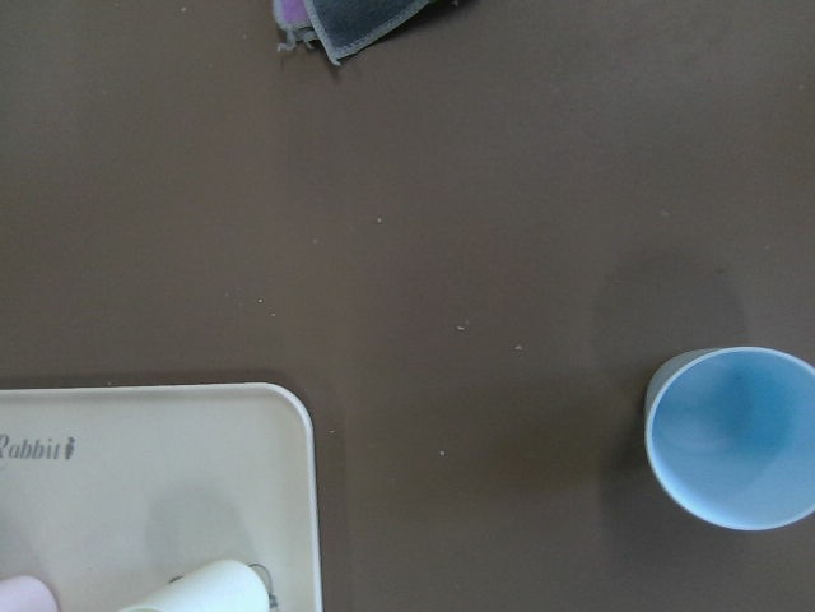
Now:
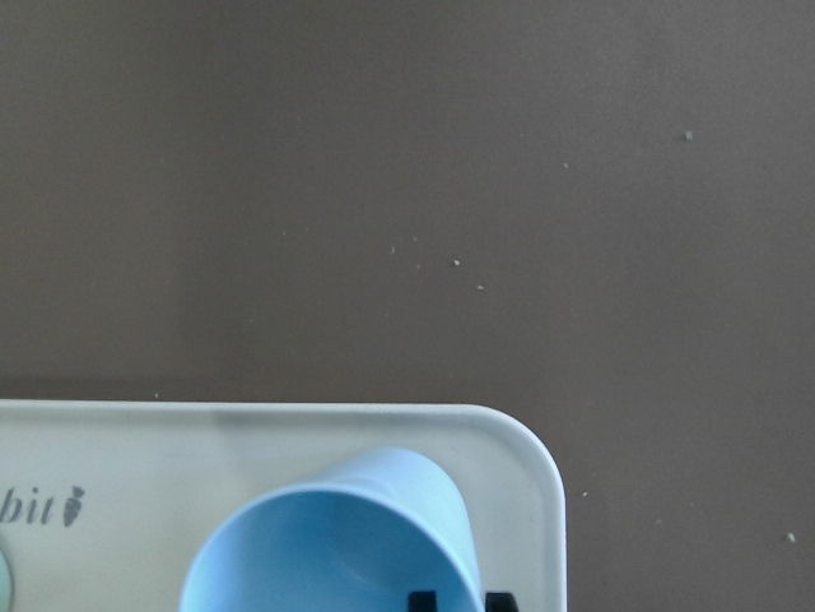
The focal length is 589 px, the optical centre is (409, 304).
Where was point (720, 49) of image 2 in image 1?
[399, 167]
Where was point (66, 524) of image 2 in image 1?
[67, 459]
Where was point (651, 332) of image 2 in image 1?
[368, 337]
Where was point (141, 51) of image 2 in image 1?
[91, 184]
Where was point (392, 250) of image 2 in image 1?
[229, 295]
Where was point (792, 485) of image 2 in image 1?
[448, 424]
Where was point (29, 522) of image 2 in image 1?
[48, 458]
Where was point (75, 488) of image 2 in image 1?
[70, 438]
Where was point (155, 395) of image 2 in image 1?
[110, 384]
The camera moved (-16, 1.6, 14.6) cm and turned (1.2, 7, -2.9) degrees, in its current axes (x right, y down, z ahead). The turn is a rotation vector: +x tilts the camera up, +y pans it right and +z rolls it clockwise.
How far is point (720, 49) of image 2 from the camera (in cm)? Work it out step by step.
Match in image 1: (399, 167)
Lens distortion: small
Without the rotation = (399, 167) rotated by (-1.2, -7, 2.9) degrees = (333, 177)
Disparity in x = 333 - 720 = -387 px
Pixels from centre = 333 - 409 = -76 px
Depth = (focal length * move right - pixels from centre * move ahead) / disparity = (589 * (-16) - (-76) * 14.6) / (-387) = (-9424 - (-1109.6)) / (-387) = -8314.4 / (-387) = 21.5 cm
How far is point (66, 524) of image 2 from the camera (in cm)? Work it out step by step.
Match in image 1: (67, 459)
Lens distortion: small
Without the rotation = (67, 459) rotated by (-1.2, -7, 2.9) degrees = (-48, 465)
Disparity in x = -48 - 66 = -114 px
Pixels from centre = -48 - 409 = -457 px
Depth = (focal length * move right - pixels from centre * move ahead) / disparity = (589 * (-16) - (-457) * 14.6) / (-114) = (-9424 - (-6672.2)) / (-114) = -2751.8 / (-114) = 24.1 cm
